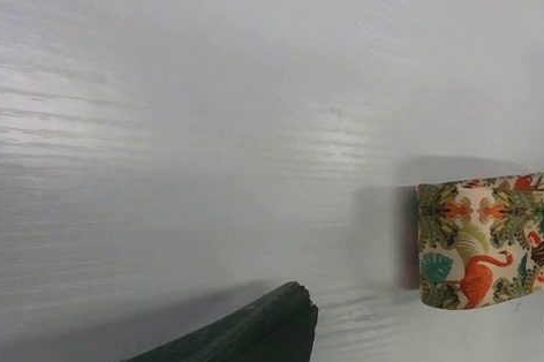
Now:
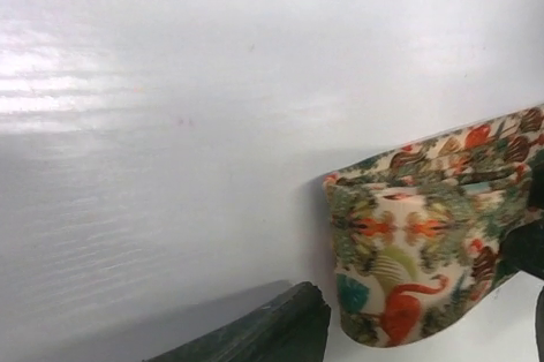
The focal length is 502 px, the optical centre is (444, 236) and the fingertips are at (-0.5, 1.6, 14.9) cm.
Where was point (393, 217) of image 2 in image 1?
[470, 202]
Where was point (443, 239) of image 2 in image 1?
[506, 221]
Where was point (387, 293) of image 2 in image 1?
[466, 262]
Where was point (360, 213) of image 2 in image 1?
[444, 200]
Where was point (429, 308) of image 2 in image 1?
[499, 277]
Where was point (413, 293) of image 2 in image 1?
[486, 263]
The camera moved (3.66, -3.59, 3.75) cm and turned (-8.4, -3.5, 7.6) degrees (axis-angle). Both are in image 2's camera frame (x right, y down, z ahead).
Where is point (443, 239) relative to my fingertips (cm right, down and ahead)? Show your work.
In image 1: (506, 221)
Lens distortion: small
With the camera's turn undone = (506, 221) rotated by (8.4, 3.5, -7.6) degrees = (531, 136)
Disparity in y = 136 - 239 = -103 px
Pixels from centre = 136 - 236 = -100 px
Depth = (focal length * move down - pixels from centre * move ahead) / disparity = (502 * (-3.59) - (-100) * 3.75) / (-103) = (-1802.18 - (-375)) / (-103) = -1427.18 / (-103) = 13.9 cm
Right of the camera = (x - centre x) * depth / focal length = (443 - 444) * 13.9 / 502 = 0.0 cm
Down from the camera = (y - centre y) * depth / focal length = (239 - 236) * 13.9 / 502 = 0.1 cm
From the fingertips = (right, down, depth) - fingertips = (0.0, 0.1, 13.9) - (-0.5, 1.6, 14.9) = (0.5, -1.5, -1.0) cm
Between the fingers? no
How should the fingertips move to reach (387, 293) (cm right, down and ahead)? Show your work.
In image 1: (466, 262)
Lens distortion: small
With the camera's turn undone = (466, 262) rotated by (8.4, 3.5, -7.6) degrees = (495, 183)
Disparity in y = 183 - 293 = -110 px
Pixels from centre = 183 - 236 = -53 px
Depth = (focal length * move down - pixels from centre * move ahead) / disparity = (502 * (-3.59) - (-53) * 3.75) / (-110) = (-1802.18 - (-198.75)) / (-110) = -1603.43 / (-110) = 14.6 cm
Right of the camera = (x - centre x) * depth / focal length = (387 - 444) * 14.6 / 502 = -1.7 cm
Down from the camera = (y - centre y) * depth / focal length = (293 - 236) * 14.6 / 502 = 1.7 cm
From the fingertips = (right, down, depth) - fingertips = (-1.7, 1.7, 14.6) - (-0.5, 1.6, 14.9) = (-1.2, 0.1, -0.3) cm
Between the fingers? yes
